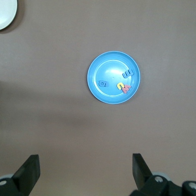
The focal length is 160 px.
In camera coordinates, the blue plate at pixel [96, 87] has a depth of 24.1 inches.
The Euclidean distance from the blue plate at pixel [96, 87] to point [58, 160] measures 13.6 inches.
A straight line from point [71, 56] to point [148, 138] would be 17.8 inches long.
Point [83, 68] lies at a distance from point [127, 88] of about 7.4 inches.
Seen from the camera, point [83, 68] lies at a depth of 24.2 inches.
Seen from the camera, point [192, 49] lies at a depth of 23.4 inches.
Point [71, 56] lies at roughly 24.1 inches from the camera.
